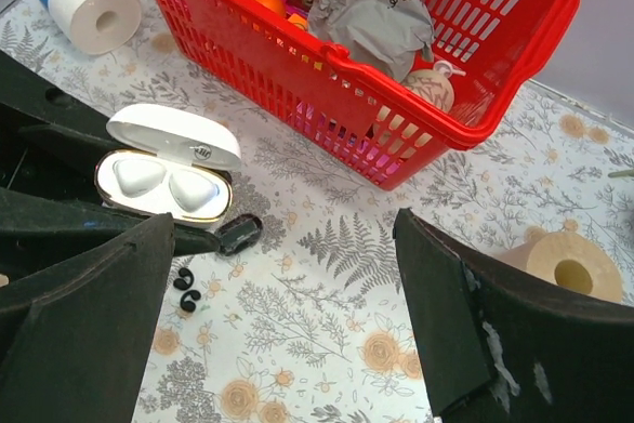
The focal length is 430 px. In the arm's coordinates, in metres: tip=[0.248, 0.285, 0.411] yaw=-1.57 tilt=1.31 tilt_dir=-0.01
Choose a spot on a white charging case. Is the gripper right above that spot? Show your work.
White charging case: at (159, 179)
Spot straight below the gripper: (273, 324)
Offset right in the image: about -0.050 m
Offset up in the image: about 0.022 m
Image right, in the arm's axes = (cos(yaw), sin(yaw)) = (cos(-1.57), sin(-1.57)) = (0.001, -1.000)
Image up, in the arm's axes = (-sin(yaw), cos(yaw)) = (1.000, 0.001)
Move = offset right * image right + offset up * image up = -0.050 * (0.001, -1.000) + 0.022 * (1.000, 0.001) = (0.022, 0.050) m
Target = tip + move = (0.248, 0.285) + (0.022, 0.050) = (0.270, 0.335) m
Length of the move = sqrt(0.022^2 + 0.050^2) = 0.055 m
Lined up (within 0.02 m)? 0.055 >= 0.02, so no
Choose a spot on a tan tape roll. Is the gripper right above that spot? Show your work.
Tan tape roll: at (565, 260)
Spot straight below the gripper: (273, 324)
Offset right in the image: about 0.309 m
Offset up in the image: about 0.058 m
Image right, in the arm's axes = (cos(yaw), sin(yaw)) = (cos(-1.57), sin(-1.57)) = (0.001, -1.000)
Image up, in the arm's axes = (-sin(yaw), cos(yaw)) = (1.000, 0.001)
Move = offset right * image right + offset up * image up = 0.309 * (0.001, -1.000) + 0.058 * (1.000, 0.001) = (0.058, -0.309) m
Target = tip + move = (0.248, 0.285) + (0.058, -0.309) = (0.306, -0.024) m
Length of the move = sqrt(0.058^2 + (-0.309)^2) = 0.314 m
Lined up (within 0.02 m)? 0.314 >= 0.02, so no
